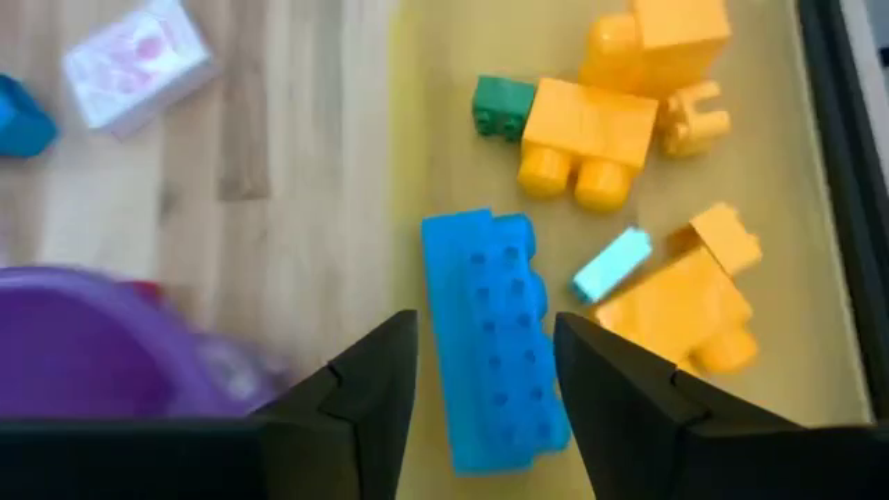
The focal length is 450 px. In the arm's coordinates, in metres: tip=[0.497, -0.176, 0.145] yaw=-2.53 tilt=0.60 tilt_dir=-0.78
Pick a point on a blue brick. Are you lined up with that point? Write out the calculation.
Blue brick: pixel (495, 334)
Spot straight below the gripper: (495, 342)
Error right in the image ≈ 0.000 m
Error up in the image ≈ 0.004 m
Image right, in the arm's axes = (cos(yaw), sin(yaw)) = (cos(-2.53), sin(-2.53)) = (-0.819, -0.574)
Image up, in the arm's axes = (-sin(yaw), cos(yaw)) = (0.574, -0.819)
Move = error right · image right + error up · image up = 0.000 · (-0.819, -0.574) + 0.004 · (0.574, -0.819) = (0.002, -0.003) m
Goal = tip + move = (0.497, -0.176) + (0.002, -0.003) = (0.499, -0.179) m
Distance to move = √(0.002² + (-0.003)²) = 0.004 m
Lined up (within 0.02 m)? 0.004 < 0.02, so yes
